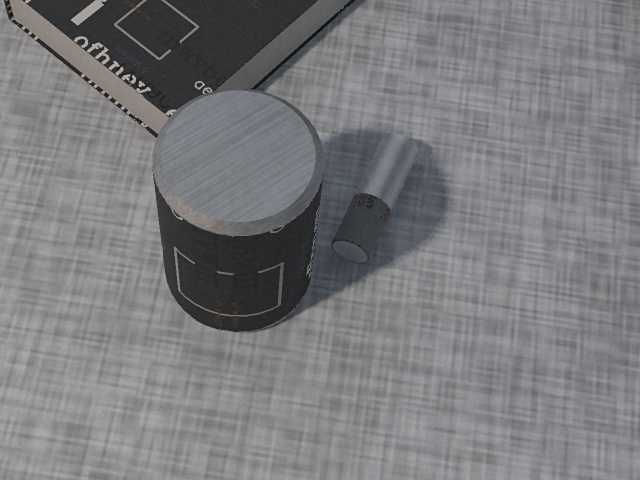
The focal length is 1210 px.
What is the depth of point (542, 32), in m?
0.70
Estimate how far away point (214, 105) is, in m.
0.53
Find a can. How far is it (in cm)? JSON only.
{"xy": [238, 207], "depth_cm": 50.5}
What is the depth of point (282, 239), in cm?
52.0
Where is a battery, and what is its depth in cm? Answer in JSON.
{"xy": [375, 198], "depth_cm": 61.4}
